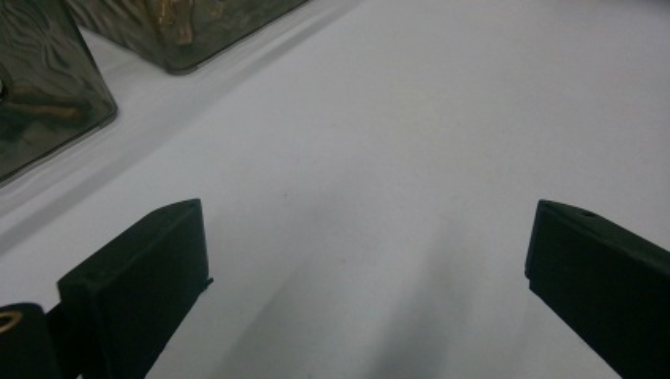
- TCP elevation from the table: 0.030 m
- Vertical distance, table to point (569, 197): 0.000 m
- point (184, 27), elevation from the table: 0.026 m
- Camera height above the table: 0.124 m
